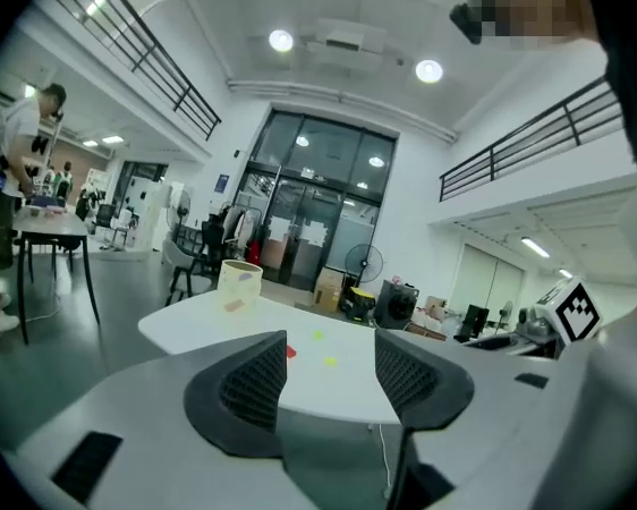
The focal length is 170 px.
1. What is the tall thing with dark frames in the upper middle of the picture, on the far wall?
It is a large set of glass doors and windows.
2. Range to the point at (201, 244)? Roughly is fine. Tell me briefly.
The depth at the point at (201, 244) is 3.5m.
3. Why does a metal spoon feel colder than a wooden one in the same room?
Metal conducts heat away from your hand faster than wood does, even though both are at the same temperature.
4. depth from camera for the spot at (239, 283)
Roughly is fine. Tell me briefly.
The spot at (239, 283) is at a depth of 0.6m.
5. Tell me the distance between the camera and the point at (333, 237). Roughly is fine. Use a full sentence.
The camera sees the point at (333, 237) at a depth of 3.9m.
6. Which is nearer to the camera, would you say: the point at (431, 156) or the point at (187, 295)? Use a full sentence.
Looking at the point at (431, 156) and the point at (187, 295), what sits nearer the lens is the point at (187, 295).
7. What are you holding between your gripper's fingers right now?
Nothing, they're empty.
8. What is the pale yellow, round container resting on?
The white table.
